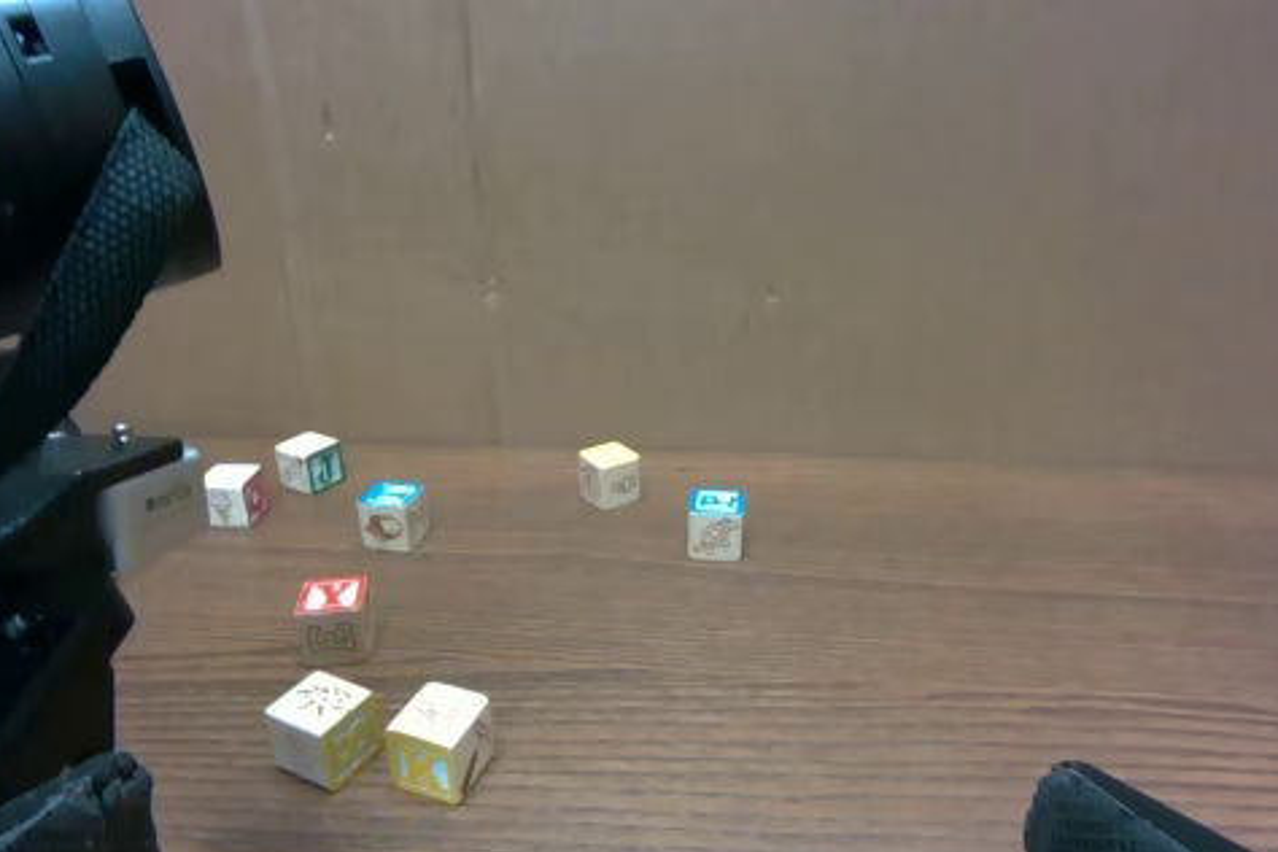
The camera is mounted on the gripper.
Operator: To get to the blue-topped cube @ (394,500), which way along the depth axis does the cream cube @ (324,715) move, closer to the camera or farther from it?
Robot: farther
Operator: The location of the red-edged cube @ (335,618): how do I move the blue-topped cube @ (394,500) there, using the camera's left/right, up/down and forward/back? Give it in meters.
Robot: 0.003 left; 0.053 down; 0.100 back
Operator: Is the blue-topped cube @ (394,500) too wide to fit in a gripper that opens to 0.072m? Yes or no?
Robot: No.
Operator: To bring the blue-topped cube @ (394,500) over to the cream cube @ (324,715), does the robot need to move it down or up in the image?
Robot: down
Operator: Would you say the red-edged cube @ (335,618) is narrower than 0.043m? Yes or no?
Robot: Yes.
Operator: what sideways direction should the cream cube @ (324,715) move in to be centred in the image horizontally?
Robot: right
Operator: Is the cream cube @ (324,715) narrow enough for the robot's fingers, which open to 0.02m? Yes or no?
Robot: No.
